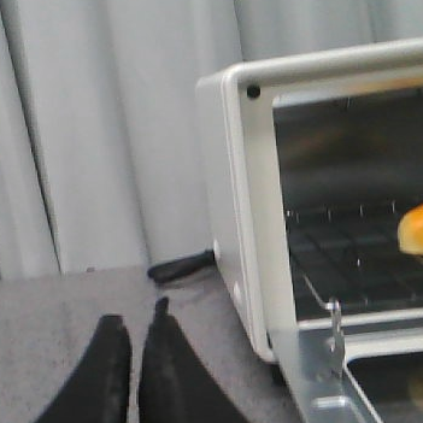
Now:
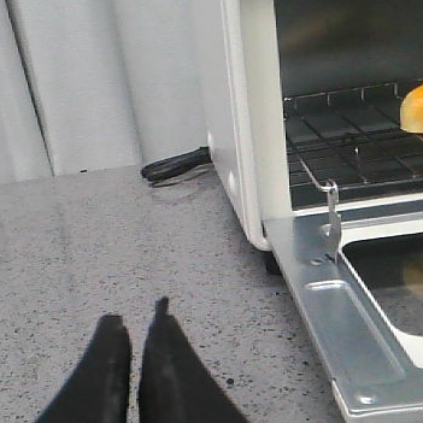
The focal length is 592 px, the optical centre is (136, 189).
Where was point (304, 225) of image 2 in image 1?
[308, 340]
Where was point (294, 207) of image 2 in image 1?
[298, 320]
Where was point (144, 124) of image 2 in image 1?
[150, 226]
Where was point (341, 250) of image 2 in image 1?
[346, 365]
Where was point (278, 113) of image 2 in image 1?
[281, 228]
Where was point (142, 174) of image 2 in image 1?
[149, 274]
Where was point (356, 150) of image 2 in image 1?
[357, 262]
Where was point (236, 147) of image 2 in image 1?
[241, 260]
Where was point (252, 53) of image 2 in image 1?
[256, 173]
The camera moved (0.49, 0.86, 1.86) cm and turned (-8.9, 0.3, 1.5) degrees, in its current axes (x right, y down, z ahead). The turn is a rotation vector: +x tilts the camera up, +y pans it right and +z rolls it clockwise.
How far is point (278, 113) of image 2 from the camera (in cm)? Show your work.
Match in image 1: (281, 228)
Lens distortion: small
Corrected for the turn = (281, 228) rotated by (8.9, -0.3, -1.5) degrees = (278, 132)
Shift in y = 132 − 113 = 19 px
Pixels from centre = 132 − 189 = -57 px
Depth = (focal length × move down − pixels from centre × move ahead) / shift = (592 × 0.86 − (-57) × 1.86) / 19 = (509.12 − (-106.02)) / 19 = 615.14 / 19 = 32.4 cm
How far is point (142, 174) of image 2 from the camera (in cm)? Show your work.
Match in image 1: (149, 274)
Lens distortion: small
Corrected for the turn = (149, 274) rotated by (8.9, -0.3, -1.5) degrees = (147, 181)
Shift in y = 181 − 174 = 7 px, too small to triangulate
Depth ≈ 60.8 cm
